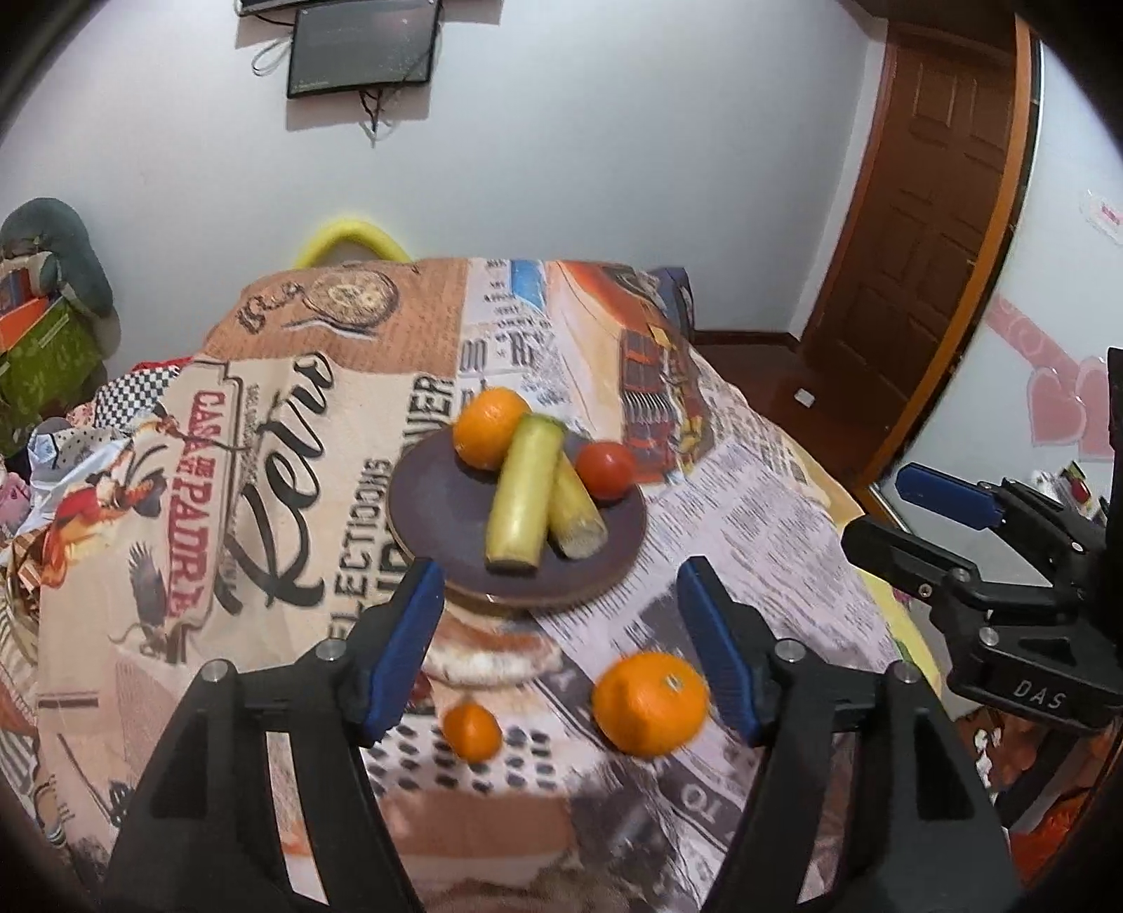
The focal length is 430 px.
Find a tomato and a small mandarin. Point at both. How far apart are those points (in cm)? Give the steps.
Tomato: at (606, 469), depth ≈ 32.4 cm
Small mandarin: at (472, 732), depth ≈ 17.7 cm
Difference across the image ≈ 14.7 cm
Depth difference = 32.4 - 17.7 = 14.7 cm
Total distance = √(difference across the image² + depth difference²) = √(14.7² + 14.7²) = 20.8 cm
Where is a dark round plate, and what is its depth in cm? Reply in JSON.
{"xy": [436, 492], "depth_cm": 31.6}
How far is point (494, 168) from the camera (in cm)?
108.7
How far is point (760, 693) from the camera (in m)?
0.06
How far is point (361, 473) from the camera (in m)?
0.33
